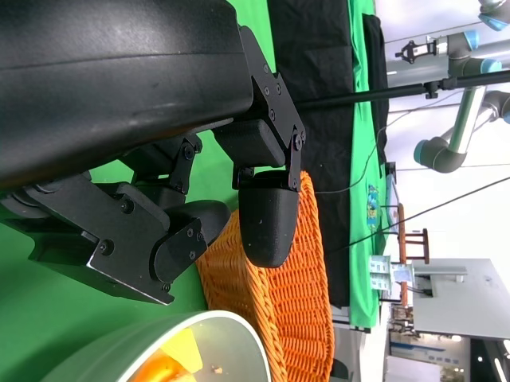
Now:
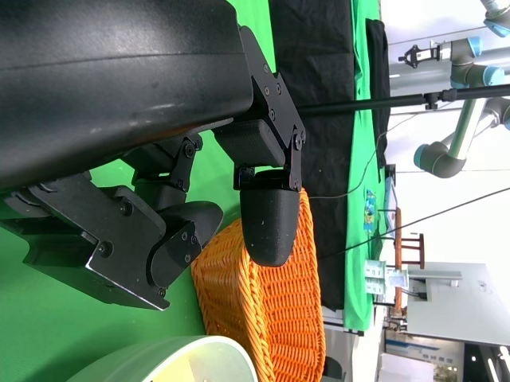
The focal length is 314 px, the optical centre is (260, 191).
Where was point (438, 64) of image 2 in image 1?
[435, 58]
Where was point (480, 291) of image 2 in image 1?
[486, 286]
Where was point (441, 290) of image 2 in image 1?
[446, 286]
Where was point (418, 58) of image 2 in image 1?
[415, 53]
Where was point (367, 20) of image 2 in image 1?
[364, 15]
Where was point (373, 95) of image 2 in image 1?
[372, 87]
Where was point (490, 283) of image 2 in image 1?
[496, 278]
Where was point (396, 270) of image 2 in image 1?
[401, 265]
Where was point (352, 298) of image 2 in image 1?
[358, 294]
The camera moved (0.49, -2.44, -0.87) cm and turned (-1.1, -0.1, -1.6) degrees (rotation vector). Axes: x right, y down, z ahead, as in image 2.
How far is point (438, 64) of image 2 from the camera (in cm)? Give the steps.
Match in image 1: (435, 58)
Lens distortion: small
Without the rotation = (435, 58) rotated by (1.1, 0.1, 1.6) degrees = (441, 56)
Shift in y = 56 - 64 = -8 px, too small to triangulate
Depth ~ 126.1 cm
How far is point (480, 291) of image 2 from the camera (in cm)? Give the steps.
Match in image 1: (486, 286)
Lens distortion: small
Without the rotation = (486, 286) rotated by (1.1, 0.1, 1.6) degrees = (483, 286)
Shift in y = 286 - 291 = -5 px, too small to triangulate
Depth ~ 120.8 cm
